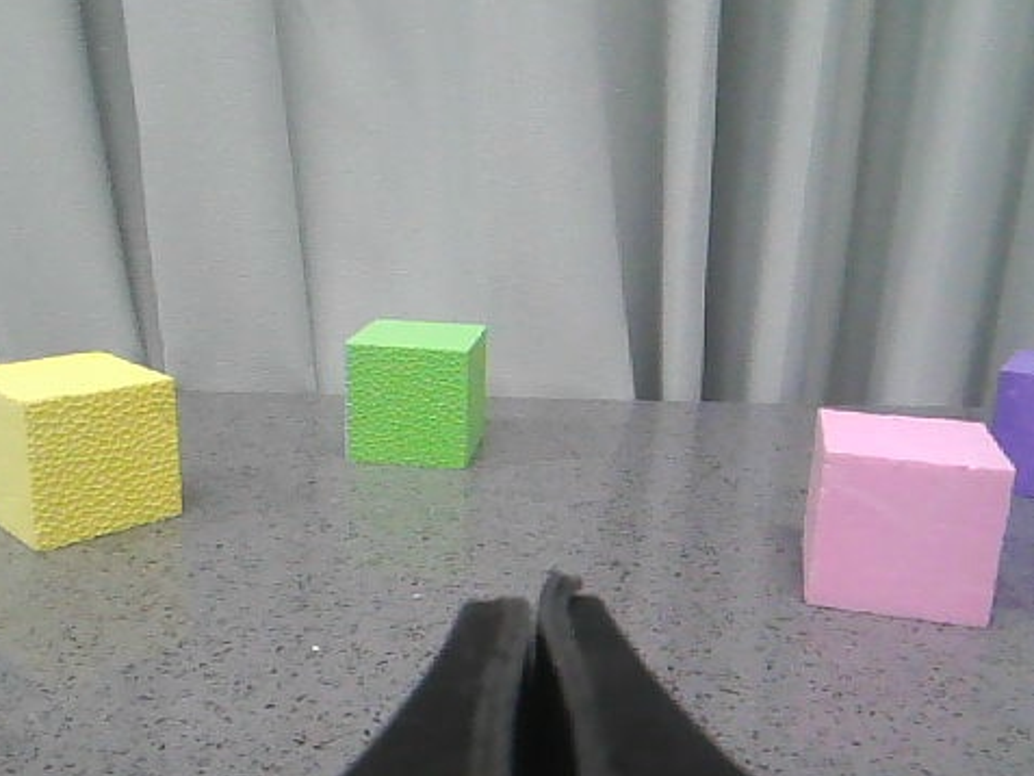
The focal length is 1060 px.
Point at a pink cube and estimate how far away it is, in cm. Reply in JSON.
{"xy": [907, 512], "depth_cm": 37.2}
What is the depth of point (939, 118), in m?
0.64
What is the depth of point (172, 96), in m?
0.59
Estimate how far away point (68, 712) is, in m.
0.31
